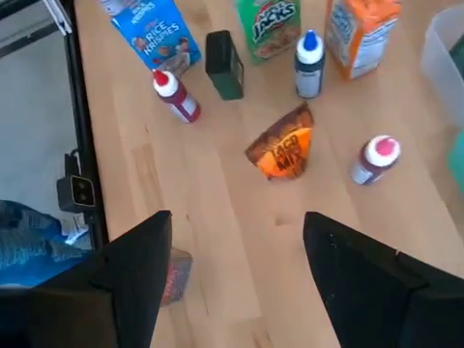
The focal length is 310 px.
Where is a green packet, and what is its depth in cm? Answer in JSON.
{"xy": [269, 15], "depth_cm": 37.6}
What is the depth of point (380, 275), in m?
0.066
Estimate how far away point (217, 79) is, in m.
0.393
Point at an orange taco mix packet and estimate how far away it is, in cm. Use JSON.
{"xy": [277, 153], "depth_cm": 34.5}
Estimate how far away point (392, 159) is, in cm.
29.0
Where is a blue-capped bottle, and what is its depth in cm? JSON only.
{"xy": [310, 44], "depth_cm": 32.9}
